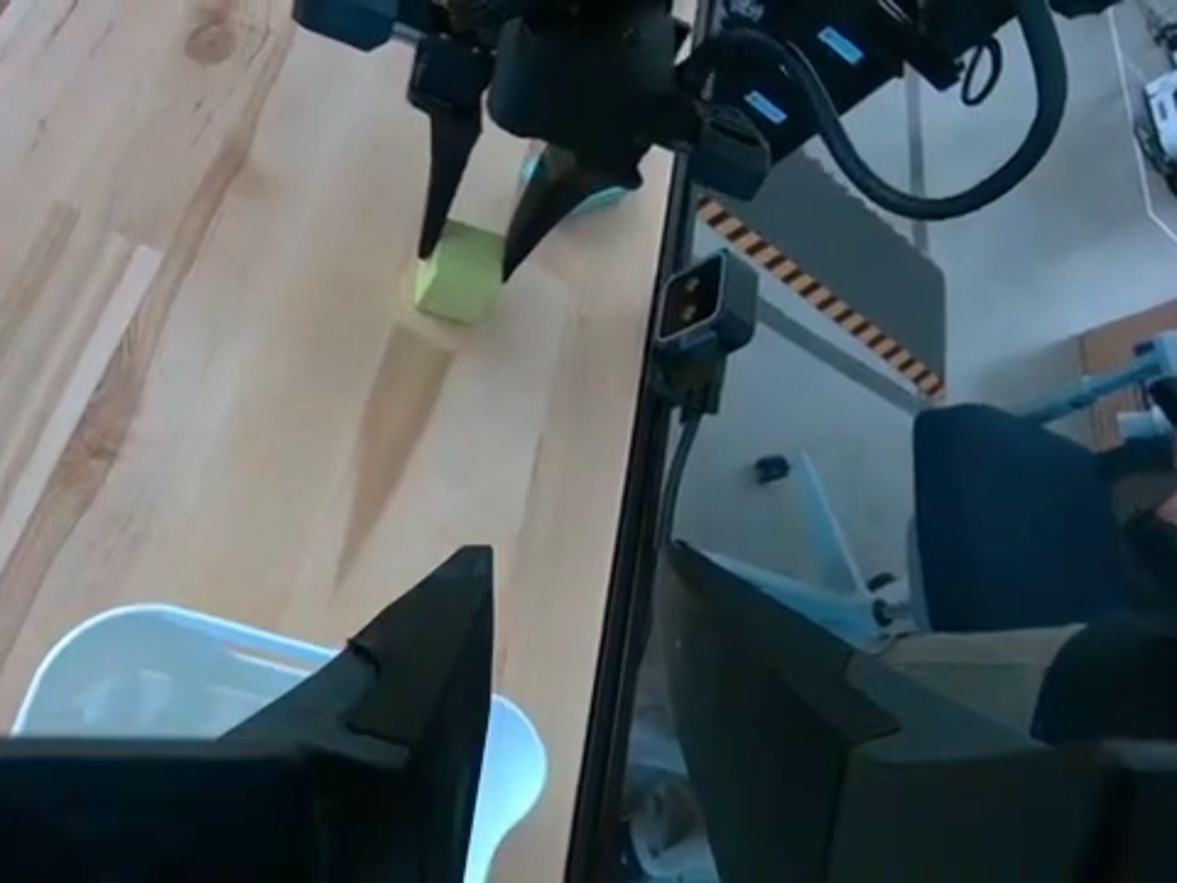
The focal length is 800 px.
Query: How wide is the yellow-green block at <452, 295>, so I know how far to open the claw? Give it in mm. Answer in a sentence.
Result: The yellow-green block at <452, 295> measures 35 millimeters across.
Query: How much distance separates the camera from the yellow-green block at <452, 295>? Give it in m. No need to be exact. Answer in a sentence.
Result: The estimated depth of the yellow-green block at <452, 295> from the camera is 0.35 meters.
